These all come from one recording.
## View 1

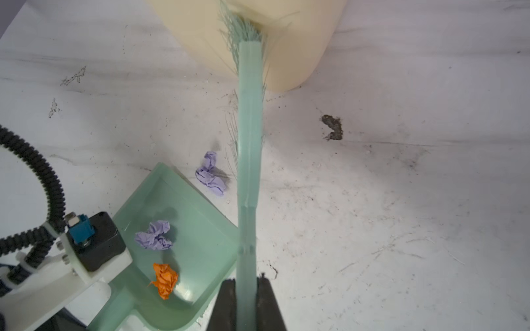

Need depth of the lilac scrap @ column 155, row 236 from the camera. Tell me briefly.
Around 26 cm.
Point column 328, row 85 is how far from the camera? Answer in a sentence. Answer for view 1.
It's about 27 cm away.
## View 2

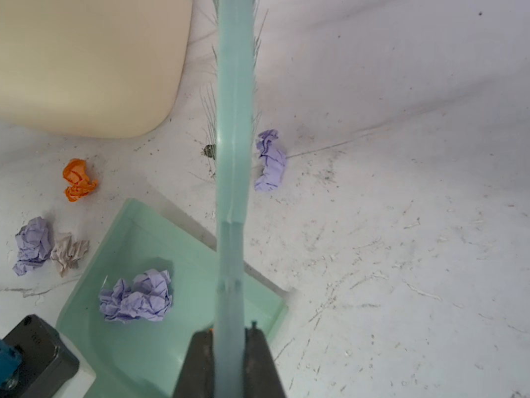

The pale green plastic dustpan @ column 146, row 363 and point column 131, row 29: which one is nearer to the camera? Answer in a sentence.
Point column 131, row 29 is closest.
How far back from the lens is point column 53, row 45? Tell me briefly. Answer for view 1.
Close to 31 cm.
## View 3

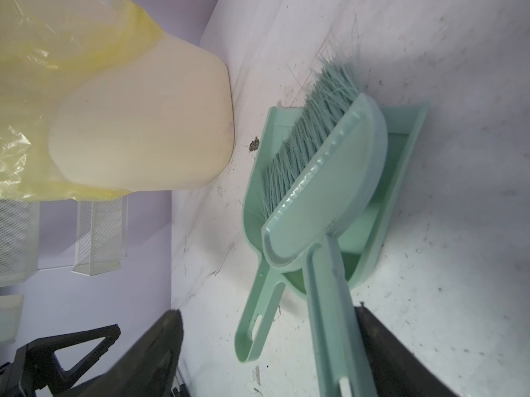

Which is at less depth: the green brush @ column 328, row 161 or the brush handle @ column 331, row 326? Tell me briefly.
The brush handle.
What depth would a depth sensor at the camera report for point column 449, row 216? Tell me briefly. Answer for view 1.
Depth: 24 cm.
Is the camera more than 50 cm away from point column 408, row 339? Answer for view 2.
No.
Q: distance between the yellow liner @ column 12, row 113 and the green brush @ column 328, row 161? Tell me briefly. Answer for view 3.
Roughly 26 cm.
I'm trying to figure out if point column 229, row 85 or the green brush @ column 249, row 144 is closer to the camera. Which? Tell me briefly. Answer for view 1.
Looks like the green brush @ column 249, row 144.
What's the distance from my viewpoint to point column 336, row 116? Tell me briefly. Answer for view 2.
About 26 cm from the camera.
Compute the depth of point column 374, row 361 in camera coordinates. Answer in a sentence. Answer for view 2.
Its depth is about 24 cm.
